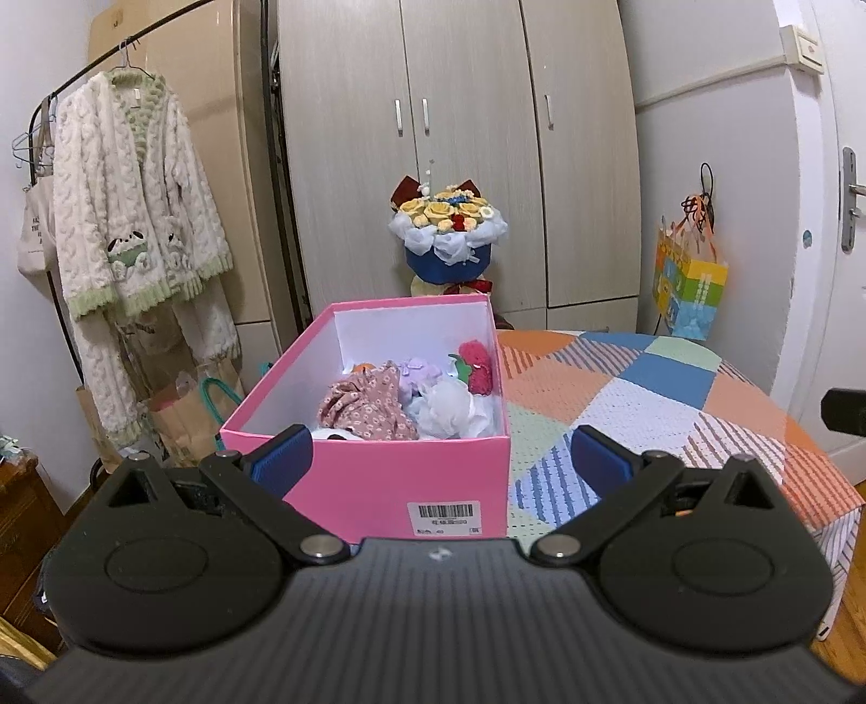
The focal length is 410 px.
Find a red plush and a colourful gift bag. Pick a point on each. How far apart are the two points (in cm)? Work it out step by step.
Red plush: pixel (473, 353), depth ≈ 47.4 cm
Colourful gift bag: pixel (690, 279), depth ≈ 76.5 cm
Offset across the image ≈ 53.8 cm
Depth offset = 76.5 - 47.4 = 29.1 cm
Distance = sqrt(offset across the image^2 + depth offset^2) = sqrt(53.8^2 + 29.1^2) = 61.2 cm
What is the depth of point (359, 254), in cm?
109.0
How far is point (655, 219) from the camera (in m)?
1.090
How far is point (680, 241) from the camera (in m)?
0.833
